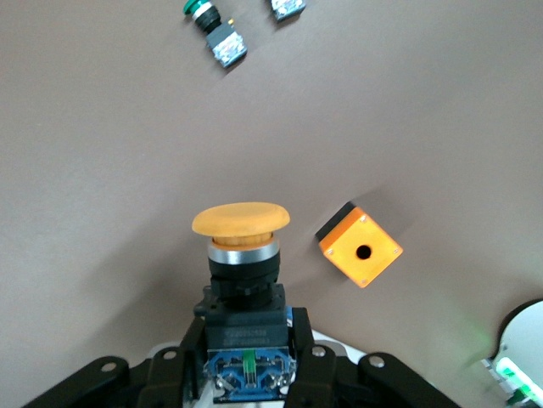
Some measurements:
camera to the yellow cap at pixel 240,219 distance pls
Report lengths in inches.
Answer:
5.1 in
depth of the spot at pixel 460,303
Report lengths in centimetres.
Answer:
52.9 cm
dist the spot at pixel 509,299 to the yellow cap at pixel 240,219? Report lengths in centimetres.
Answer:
58.8 cm
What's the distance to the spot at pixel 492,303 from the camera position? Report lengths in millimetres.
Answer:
533 mm
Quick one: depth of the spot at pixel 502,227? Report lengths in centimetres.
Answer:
49.4 cm
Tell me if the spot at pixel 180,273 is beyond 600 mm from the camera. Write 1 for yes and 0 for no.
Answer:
0
